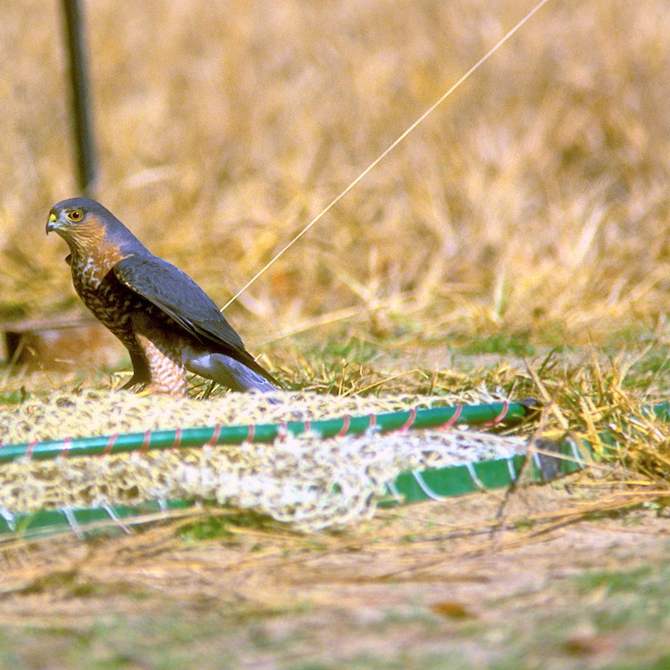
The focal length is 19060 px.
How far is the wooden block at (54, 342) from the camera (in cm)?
1625.8
